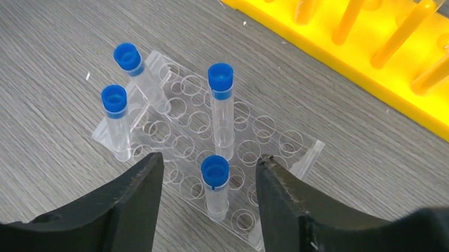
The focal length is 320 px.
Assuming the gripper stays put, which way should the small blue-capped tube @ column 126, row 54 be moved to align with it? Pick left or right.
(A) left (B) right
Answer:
B
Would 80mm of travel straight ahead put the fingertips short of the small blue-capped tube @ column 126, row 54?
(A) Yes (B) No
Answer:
B
